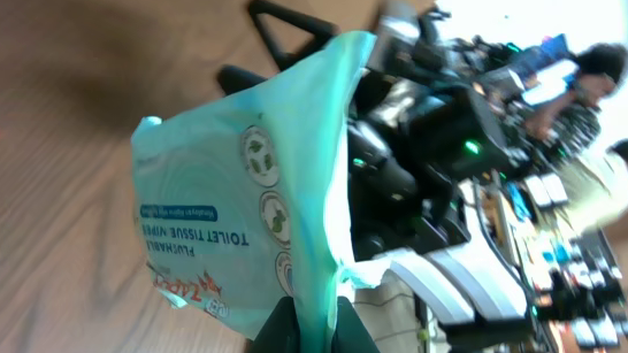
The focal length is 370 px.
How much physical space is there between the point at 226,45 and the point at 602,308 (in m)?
1.443

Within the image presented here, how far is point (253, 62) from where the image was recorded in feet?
1.900

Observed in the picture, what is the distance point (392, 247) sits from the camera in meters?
0.392

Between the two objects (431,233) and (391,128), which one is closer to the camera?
(391,128)

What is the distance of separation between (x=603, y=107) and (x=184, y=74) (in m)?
2.103

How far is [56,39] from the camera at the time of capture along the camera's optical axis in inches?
13.51

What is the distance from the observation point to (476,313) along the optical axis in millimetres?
498

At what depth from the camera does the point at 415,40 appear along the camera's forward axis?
260mm

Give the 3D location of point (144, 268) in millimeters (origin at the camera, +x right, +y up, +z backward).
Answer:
(-154, -84, -333)

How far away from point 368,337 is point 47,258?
0.976 ft

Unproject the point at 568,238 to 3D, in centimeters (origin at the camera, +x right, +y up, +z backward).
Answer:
(130.5, -31.9, -191.2)

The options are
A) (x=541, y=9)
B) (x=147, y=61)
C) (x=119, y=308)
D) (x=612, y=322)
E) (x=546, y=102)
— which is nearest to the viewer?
(x=119, y=308)

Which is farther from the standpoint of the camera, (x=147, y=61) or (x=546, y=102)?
(x=546, y=102)

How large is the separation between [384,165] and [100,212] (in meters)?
0.250

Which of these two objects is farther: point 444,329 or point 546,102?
point 546,102

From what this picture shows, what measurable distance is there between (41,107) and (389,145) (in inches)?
11.71

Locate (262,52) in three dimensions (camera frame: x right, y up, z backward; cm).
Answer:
(-8.3, 20.2, -61.1)

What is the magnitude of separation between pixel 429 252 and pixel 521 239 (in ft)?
4.784

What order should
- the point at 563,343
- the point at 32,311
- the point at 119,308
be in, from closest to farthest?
the point at 32,311, the point at 119,308, the point at 563,343

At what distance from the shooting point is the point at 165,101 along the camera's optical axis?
417 mm

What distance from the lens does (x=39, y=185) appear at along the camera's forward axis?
0.952 ft

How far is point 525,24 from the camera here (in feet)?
8.740

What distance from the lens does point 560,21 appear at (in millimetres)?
2683
